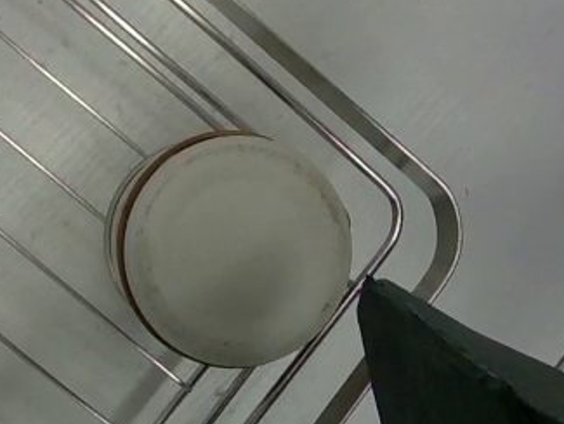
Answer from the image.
depth order point (x=167, y=183) vs point (x=311, y=39) - farther	Point (x=311, y=39).
depth order the brown cup at pixel (x=235, y=249) vs point (x=6, y=54) - farther	Point (x=6, y=54).
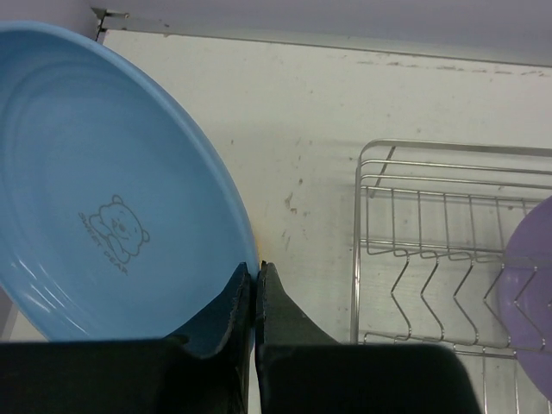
depth order the blue plate at pixel (x=113, y=190) vs point (x=412, y=51) - farther	Point (x=412, y=51).
depth order point (x=395, y=35) vs point (x=32, y=115) - farther	Point (x=395, y=35).
